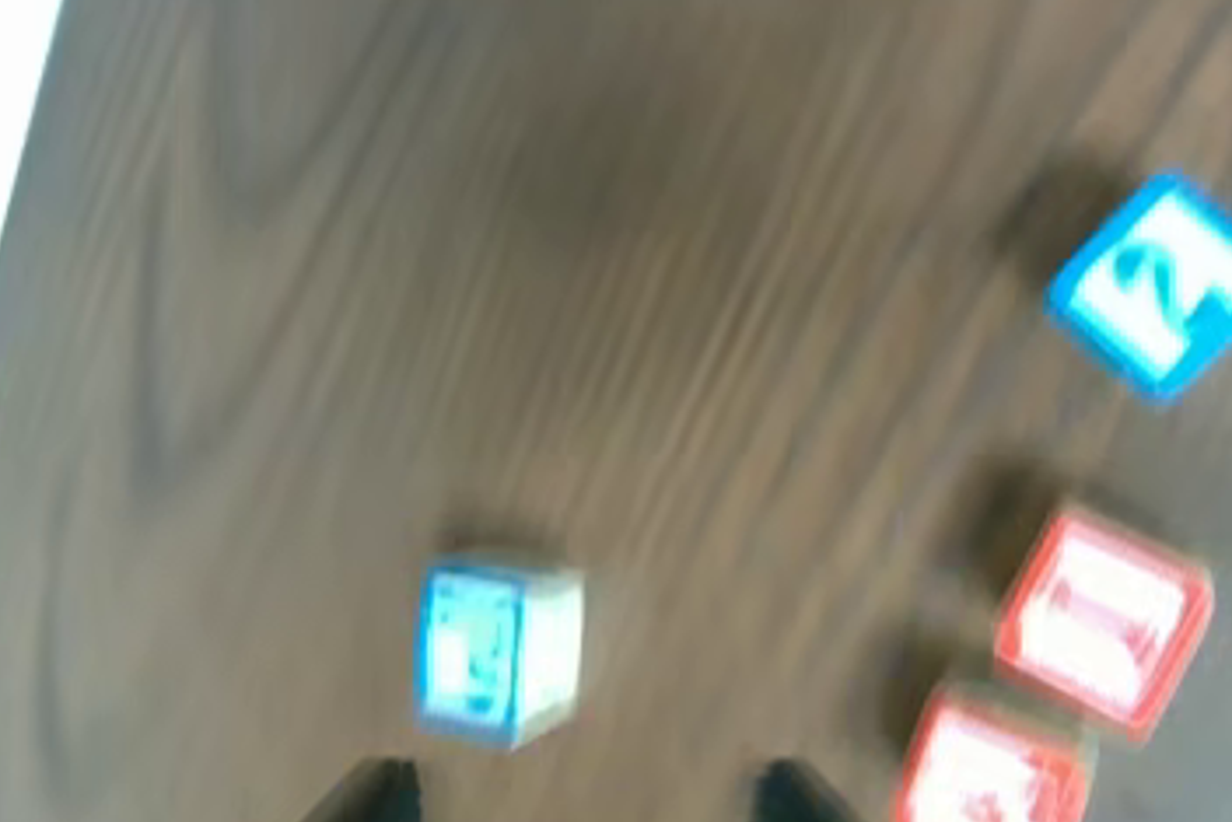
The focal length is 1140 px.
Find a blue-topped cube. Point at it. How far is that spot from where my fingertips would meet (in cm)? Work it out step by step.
Where the fingertips would meet: at (566, 816), depth ≈ 9.5 cm
Blue-topped cube: at (1170, 285), depth ≈ 20.5 cm
Forward = object depth - fingertip depth = 20.5 - 9.5 = 11.0 cm
Right of the fingertips ≈ 10.9 cm
Down from the fingertips ≈ -5.7 cm
Total distance = sqrt(forward^2 + right^2 + down^2) = sqrt(11.0^2 + 10.9^2 + (-5.7)^2) = 16.5 cm
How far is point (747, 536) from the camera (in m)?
0.27
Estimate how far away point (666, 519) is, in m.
0.28
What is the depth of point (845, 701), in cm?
26.3
